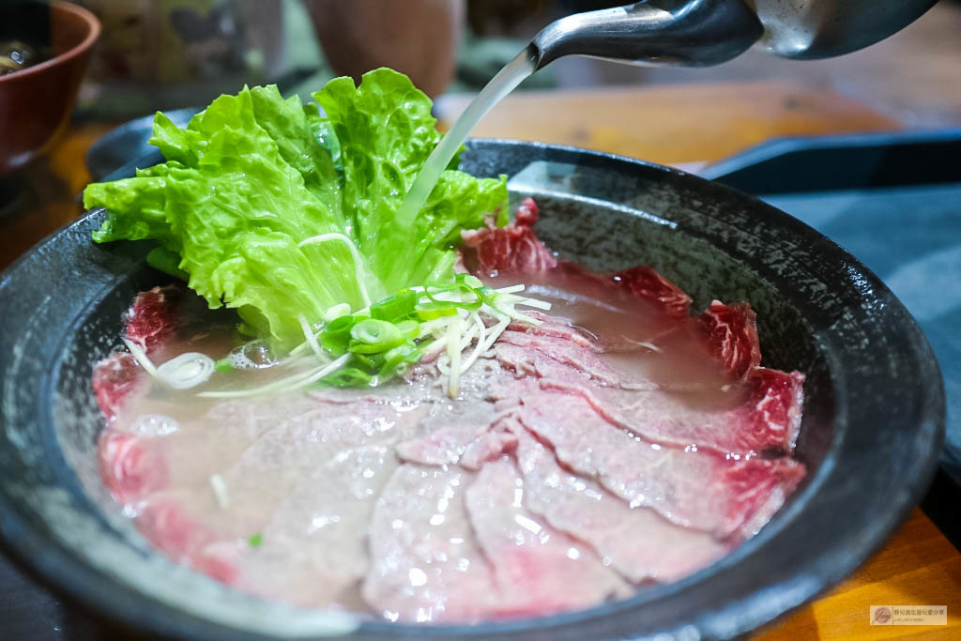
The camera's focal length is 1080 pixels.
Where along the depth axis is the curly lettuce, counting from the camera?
Around 298 mm

